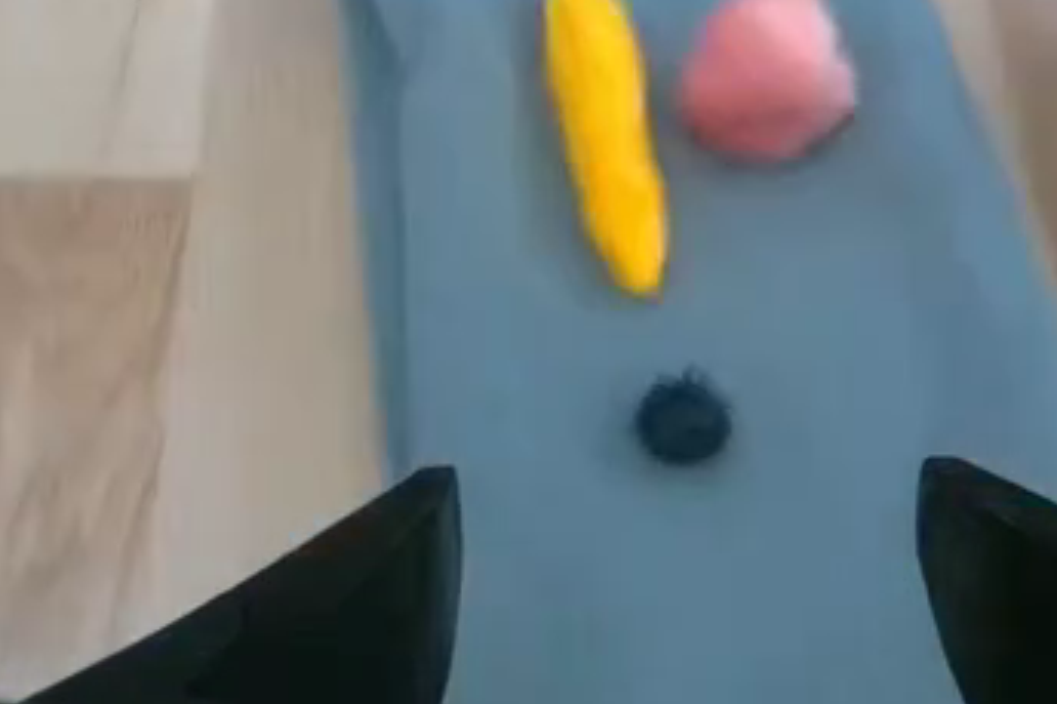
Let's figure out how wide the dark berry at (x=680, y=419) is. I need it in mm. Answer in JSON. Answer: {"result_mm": 15}
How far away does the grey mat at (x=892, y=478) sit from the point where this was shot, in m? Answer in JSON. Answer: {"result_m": 0.16}
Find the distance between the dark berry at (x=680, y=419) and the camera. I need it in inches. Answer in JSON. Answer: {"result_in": 6}
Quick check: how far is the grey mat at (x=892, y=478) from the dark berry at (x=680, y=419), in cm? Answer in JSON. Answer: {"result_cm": 4}
